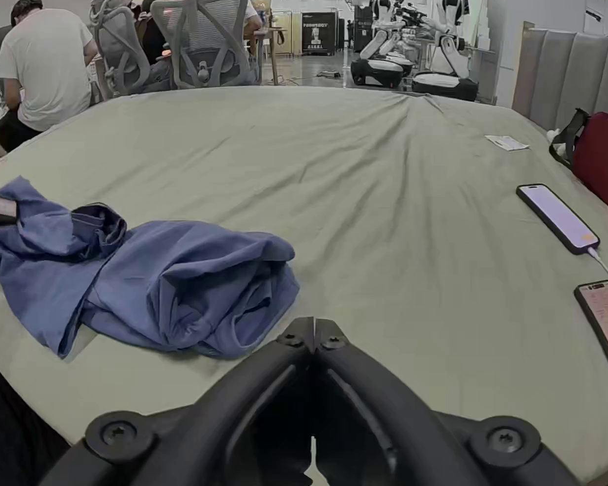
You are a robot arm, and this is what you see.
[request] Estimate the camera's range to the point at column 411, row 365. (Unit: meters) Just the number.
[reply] 0.195
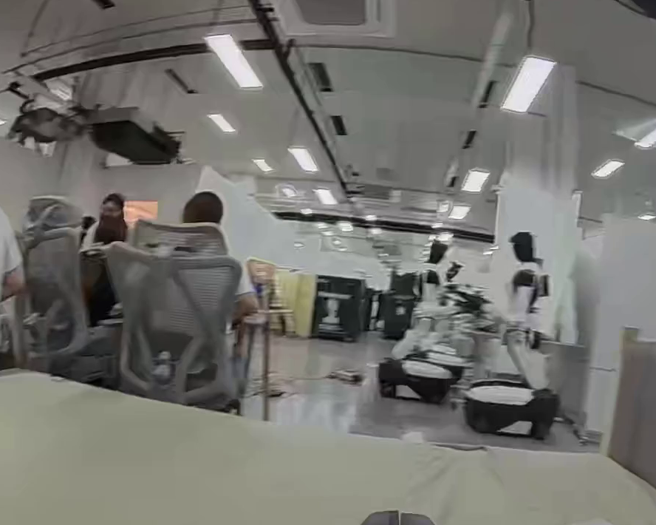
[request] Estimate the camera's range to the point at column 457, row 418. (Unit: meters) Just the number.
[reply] 3.121
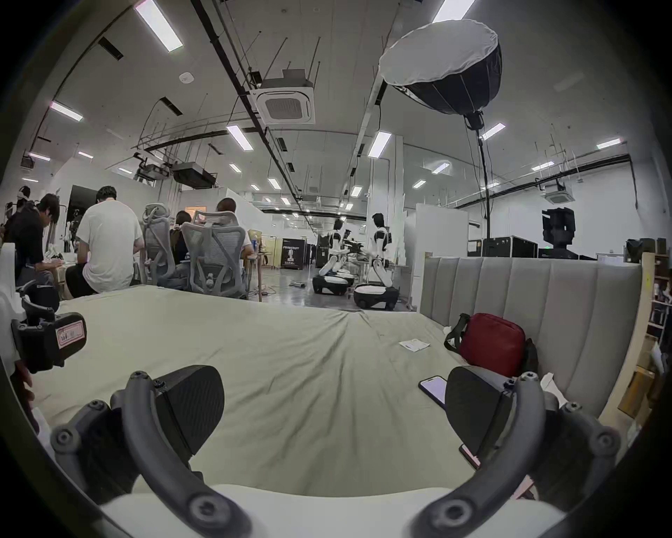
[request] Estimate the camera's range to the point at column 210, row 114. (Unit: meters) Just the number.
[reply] 3.627
